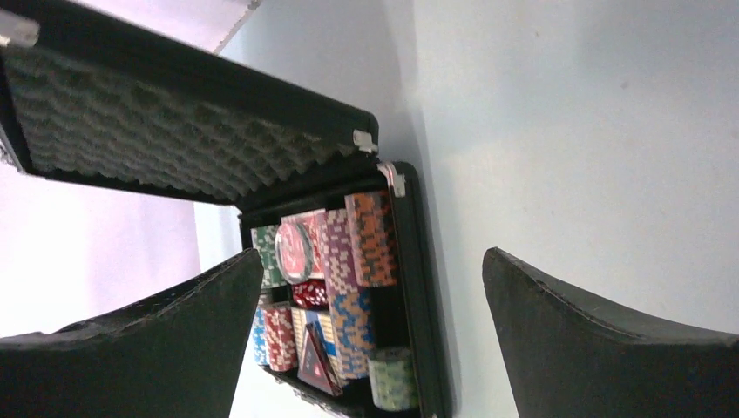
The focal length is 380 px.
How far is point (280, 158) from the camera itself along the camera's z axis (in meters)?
0.314

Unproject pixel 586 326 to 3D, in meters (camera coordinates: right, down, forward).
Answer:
(0.043, 0.024, 0.075)

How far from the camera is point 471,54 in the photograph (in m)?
0.238

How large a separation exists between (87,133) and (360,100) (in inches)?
8.04

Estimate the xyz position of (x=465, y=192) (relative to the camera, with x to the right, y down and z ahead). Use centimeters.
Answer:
(6.2, -1.2, 25.1)

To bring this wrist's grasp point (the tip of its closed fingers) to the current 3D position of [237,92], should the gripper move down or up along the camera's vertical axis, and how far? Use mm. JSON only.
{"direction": "up", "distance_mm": 81}

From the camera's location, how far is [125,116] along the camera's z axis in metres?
0.231

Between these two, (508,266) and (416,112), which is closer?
(508,266)

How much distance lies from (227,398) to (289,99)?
0.160m

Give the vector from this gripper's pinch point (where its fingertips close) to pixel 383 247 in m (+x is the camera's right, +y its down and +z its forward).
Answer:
(0.009, 0.009, 0.115)

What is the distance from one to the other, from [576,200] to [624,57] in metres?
0.071

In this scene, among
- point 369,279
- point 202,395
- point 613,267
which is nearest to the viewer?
point 202,395

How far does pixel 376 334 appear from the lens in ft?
0.973

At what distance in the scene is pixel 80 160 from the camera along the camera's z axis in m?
0.317

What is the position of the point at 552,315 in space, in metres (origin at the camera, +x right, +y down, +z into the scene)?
(0.043, 0.026, 0.090)

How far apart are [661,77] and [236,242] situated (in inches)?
22.19

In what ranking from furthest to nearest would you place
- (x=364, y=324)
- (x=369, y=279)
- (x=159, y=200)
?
(x=159, y=200) → (x=364, y=324) → (x=369, y=279)

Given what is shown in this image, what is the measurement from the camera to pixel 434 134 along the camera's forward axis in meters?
0.268

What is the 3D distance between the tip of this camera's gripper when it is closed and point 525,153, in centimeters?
12.3

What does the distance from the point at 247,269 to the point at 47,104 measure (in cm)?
18.8

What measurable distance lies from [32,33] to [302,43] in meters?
0.272

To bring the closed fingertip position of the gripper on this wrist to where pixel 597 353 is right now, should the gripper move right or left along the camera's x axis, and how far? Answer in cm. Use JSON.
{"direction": "right", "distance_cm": 4.4}

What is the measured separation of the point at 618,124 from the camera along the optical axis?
0.179 m

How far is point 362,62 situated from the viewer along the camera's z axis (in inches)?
12.61

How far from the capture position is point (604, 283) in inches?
7.50

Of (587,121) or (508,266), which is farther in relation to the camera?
(587,121)

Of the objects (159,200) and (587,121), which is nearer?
(587,121)
